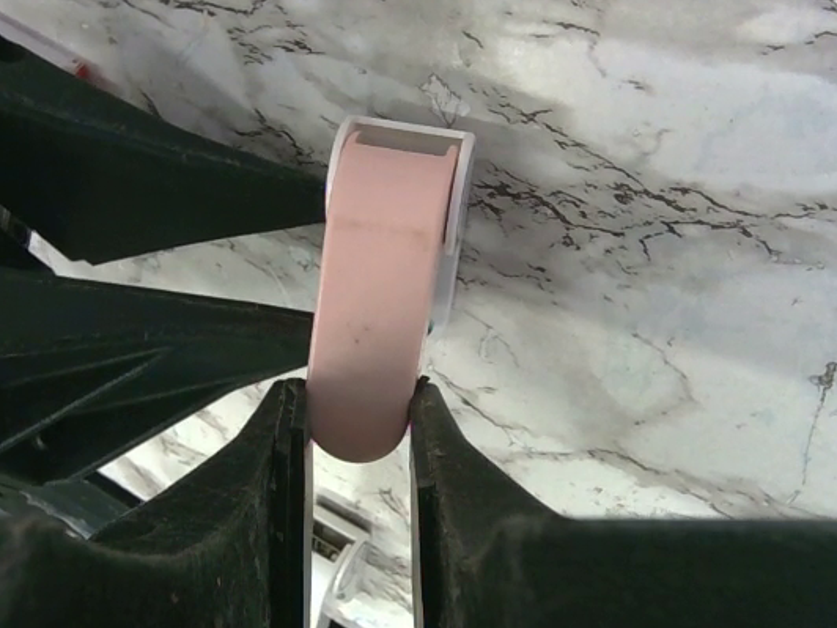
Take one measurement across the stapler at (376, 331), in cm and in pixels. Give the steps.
Actual size: about 6.9 cm
Opposite edges: (358, 461), (406, 123)
Size in the image = sqrt((406 - 358)^2 + (461 - 123)^2) = 341 px
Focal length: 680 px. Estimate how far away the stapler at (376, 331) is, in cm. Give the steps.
Distance from the camera = focal length * actual size / size in the image = 680 * 6.9 / 341 = 13.8 cm
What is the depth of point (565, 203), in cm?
14.8
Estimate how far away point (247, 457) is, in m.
0.097
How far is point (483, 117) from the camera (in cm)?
14.5
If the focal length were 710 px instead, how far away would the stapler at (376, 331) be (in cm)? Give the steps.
Distance from the camera = focal length * actual size / size in the image = 710 * 6.9 / 341 = 14.4 cm
